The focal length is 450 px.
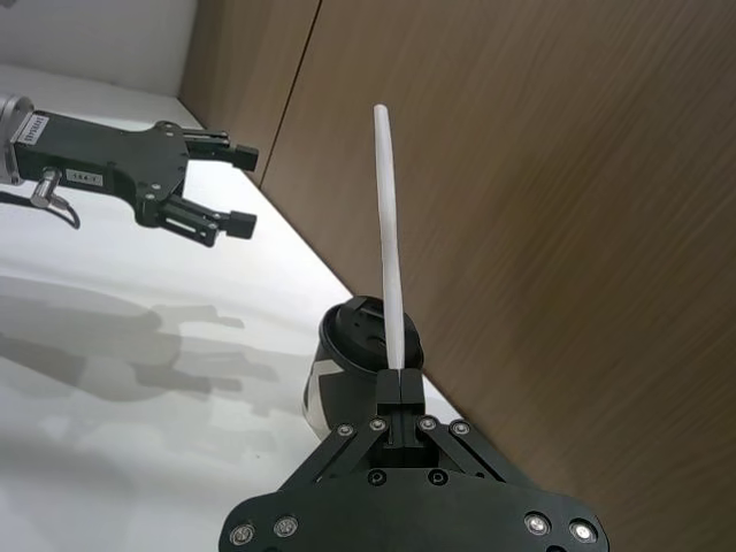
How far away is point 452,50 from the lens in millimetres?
461

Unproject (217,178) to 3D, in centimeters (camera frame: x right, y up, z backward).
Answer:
(-23.7, 15.3, -70.3)

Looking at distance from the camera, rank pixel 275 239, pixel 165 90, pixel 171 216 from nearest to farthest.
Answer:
pixel 171 216, pixel 275 239, pixel 165 90

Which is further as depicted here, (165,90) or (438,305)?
(165,90)

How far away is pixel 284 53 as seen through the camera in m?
0.661

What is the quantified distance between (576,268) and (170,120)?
73.7cm

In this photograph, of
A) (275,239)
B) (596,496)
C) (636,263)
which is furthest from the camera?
(275,239)

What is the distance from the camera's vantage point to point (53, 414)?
1.038 ft

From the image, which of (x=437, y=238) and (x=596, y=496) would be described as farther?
(x=437, y=238)

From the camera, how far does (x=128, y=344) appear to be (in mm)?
388

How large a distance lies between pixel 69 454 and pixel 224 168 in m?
0.535

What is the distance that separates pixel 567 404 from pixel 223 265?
0.394 meters

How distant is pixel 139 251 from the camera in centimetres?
49.0

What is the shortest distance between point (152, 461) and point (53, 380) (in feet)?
0.334

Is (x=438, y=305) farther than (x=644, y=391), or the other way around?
(x=438, y=305)

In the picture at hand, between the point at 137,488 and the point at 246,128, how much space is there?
0.597 metres

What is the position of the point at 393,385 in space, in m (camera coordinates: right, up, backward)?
(0.008, -0.039, -0.160)

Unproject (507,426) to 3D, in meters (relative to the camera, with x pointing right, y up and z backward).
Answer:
(0.138, -0.150, -0.452)

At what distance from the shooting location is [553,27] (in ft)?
1.271

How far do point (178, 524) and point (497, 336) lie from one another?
31.6 cm

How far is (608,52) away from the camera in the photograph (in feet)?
1.180

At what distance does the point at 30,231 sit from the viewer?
17.70 inches

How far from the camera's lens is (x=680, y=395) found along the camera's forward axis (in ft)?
1.127
